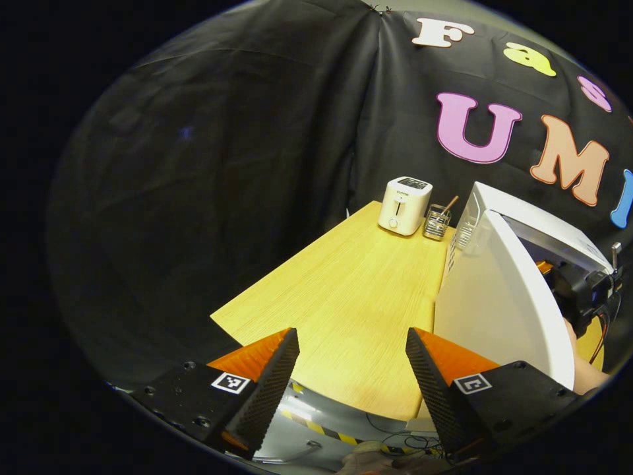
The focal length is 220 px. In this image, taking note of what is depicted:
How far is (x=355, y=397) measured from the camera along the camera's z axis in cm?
20.8

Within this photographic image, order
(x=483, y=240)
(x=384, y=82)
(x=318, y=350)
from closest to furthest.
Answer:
(x=483, y=240), (x=318, y=350), (x=384, y=82)

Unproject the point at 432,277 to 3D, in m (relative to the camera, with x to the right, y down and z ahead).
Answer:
(0.272, 0.109, 0.437)

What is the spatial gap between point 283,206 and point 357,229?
0.237m

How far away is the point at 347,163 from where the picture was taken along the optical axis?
836 mm

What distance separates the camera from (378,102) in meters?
0.658

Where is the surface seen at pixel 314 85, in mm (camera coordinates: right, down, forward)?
(-36, -533, 494)

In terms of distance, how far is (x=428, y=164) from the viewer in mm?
678

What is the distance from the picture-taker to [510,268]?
140 mm

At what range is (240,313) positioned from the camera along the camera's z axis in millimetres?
331

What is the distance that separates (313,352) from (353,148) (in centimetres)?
82.9

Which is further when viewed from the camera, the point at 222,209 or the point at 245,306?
the point at 222,209

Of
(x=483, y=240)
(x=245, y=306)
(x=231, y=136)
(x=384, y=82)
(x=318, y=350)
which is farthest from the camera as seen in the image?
(x=384, y=82)

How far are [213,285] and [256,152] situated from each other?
0.418 meters

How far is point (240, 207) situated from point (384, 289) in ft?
1.369

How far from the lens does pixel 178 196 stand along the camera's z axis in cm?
38.0

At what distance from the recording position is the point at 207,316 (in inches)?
21.60

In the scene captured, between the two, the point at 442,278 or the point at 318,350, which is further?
the point at 442,278

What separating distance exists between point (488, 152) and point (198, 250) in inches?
37.69

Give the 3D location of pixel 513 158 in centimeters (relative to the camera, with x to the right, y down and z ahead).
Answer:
(65.0, -32.4, 42.7)

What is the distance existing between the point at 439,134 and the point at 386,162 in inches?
10.21

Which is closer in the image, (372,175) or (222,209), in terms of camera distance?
(222,209)

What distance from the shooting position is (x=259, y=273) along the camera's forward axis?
0.666 m
